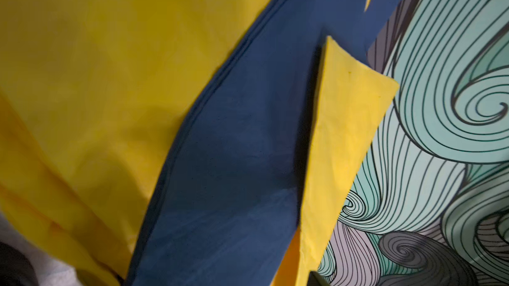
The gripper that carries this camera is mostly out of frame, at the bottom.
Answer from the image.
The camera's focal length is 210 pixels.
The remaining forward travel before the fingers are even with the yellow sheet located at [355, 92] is 10 centimetres.
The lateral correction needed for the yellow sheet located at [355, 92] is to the right.
